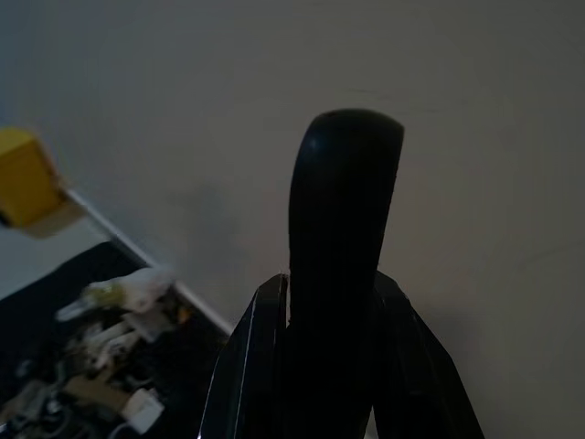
* **point column 341, row 98 vs the dark handle located at column 344, row 237 nearer:** dark handle located at column 344, row 237
* **point column 460, row 230 compared to point column 122, row 344, nearer:** point column 460, row 230
* **dist the dark handle located at column 344, row 237 to point column 111, row 321 (mm):** 910
* **point column 443, row 351 range from camera (mm):** 74
* **extra camera distance point column 142, row 290 compared to point column 251, row 315 (mm):** 763
* **depth at point column 111, row 321 (mm):** 834
* **true distance point column 142, row 290 to point column 460, row 230 (mm):** 751
